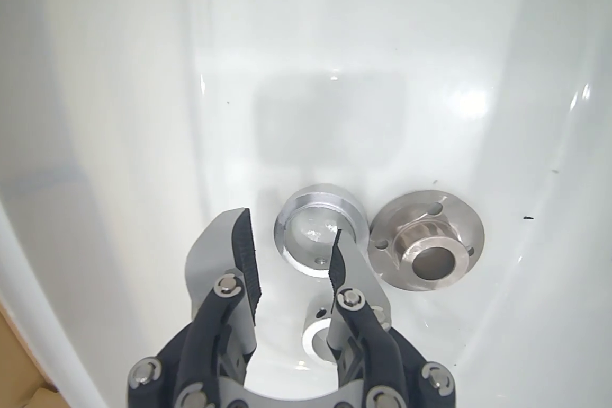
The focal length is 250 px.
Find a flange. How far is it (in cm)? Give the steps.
Position in the image: (426, 239)
Opposite edges: (369, 240), (484, 240)
Span in the image = 484 - 369 = 115 px
Actual span ≈ 5.6 cm
Depth = focal length × actual span / span in the image = 250 × 5.6 / 115 = 12.2 cm
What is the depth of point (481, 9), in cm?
9.2
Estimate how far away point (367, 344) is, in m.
0.07
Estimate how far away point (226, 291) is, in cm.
8.2
